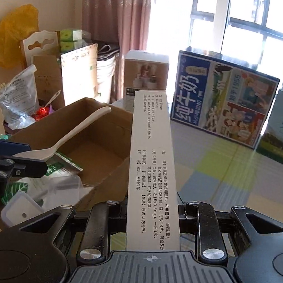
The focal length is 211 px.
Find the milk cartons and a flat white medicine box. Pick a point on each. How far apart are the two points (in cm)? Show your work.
Milk cartons: pixel (222, 100), depth ≈ 54.4 cm
Flat white medicine box: pixel (151, 162), depth ≈ 10.4 cm
Gap across the image ≈ 23.0 cm
Depth gap = 54.4 − 10.4 = 44.0 cm
Distance = √(gap across the image² + depth gap²) = √(23.0² + 44.0²) = 49.6 cm
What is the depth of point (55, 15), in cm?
154.9
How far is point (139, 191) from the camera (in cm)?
9.4
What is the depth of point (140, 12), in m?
1.384
